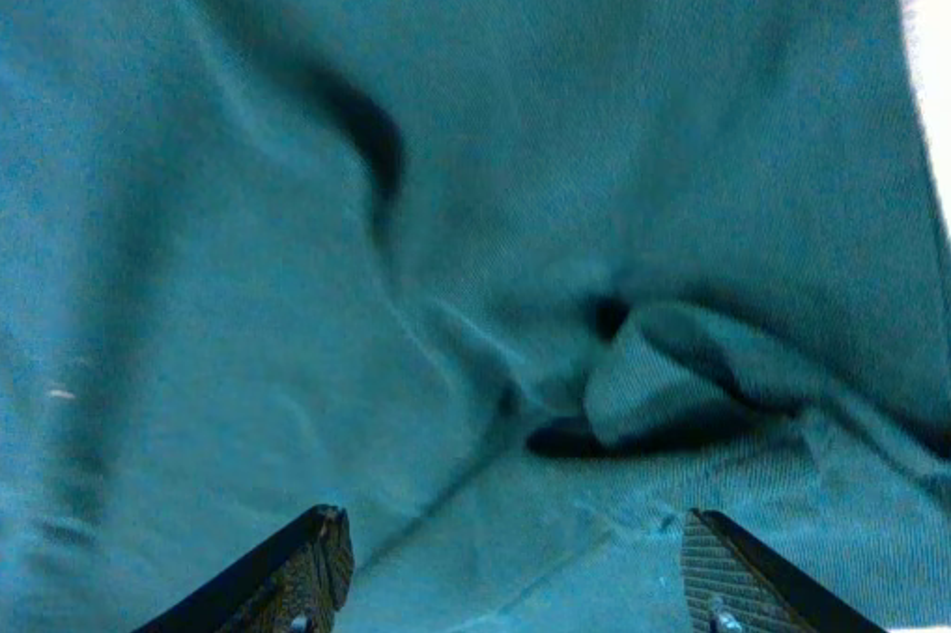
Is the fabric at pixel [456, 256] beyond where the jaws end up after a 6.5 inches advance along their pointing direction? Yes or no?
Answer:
no
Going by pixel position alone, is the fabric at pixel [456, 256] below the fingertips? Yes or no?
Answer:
no
